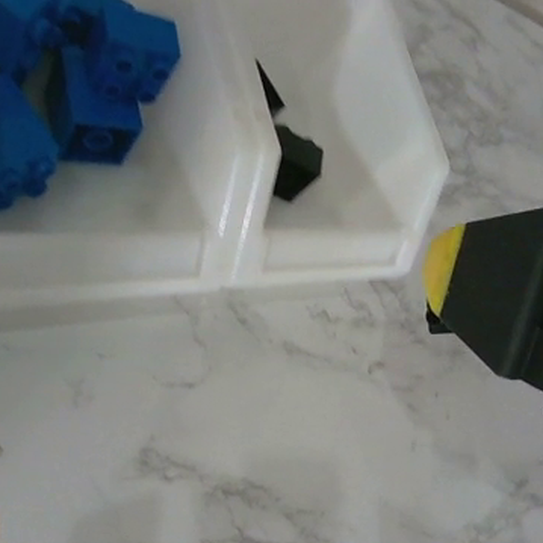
The blue lego at (5, 148), as compared with the blue brick at (132, 55), is found further to the left in the image.
the on-screen vertical direction for getting the blue lego at (5, 148) to the blue brick at (132, 55) is up
